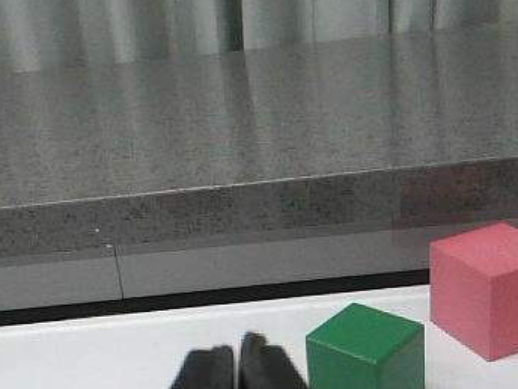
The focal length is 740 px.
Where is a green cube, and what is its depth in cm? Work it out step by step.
Location: (365, 352)
Edge pixels: (309, 370), (423, 370)
Apparent size = 423 - 309 = 114 px
Real size ~ 6.5 cm
Distance from the camera = focal length * real size / apparent size = 740 * 6.5 / 114 = 42.2 cm
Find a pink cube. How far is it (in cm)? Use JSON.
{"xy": [499, 279], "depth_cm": 44.4}
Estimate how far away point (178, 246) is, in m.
0.56
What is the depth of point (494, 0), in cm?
116.0
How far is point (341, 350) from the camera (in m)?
0.41
